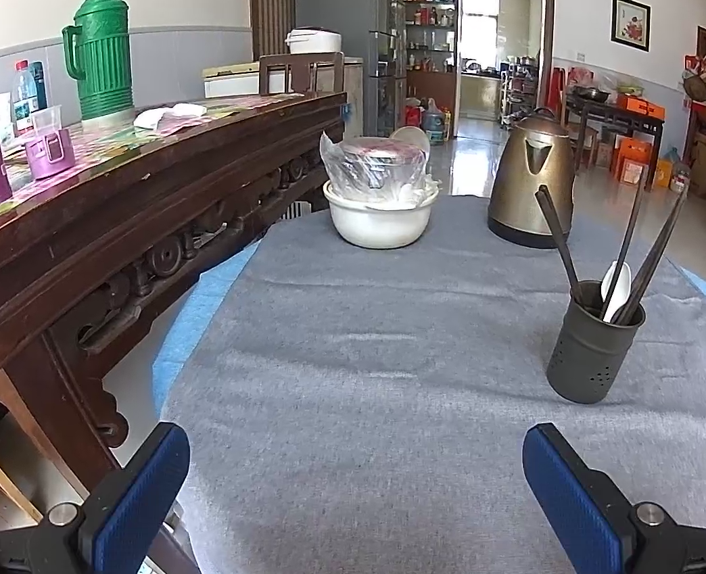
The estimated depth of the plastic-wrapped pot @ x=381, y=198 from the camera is fifty-nine centimetres.
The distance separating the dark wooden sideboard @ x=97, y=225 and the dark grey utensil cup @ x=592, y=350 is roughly fifty-one centimetres.
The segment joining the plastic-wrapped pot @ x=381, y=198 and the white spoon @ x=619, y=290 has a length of thirty-five centimetres.
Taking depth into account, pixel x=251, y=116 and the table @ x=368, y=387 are forty-eight centimetres apart.
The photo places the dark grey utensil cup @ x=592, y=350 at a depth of thirty-three centimetres.
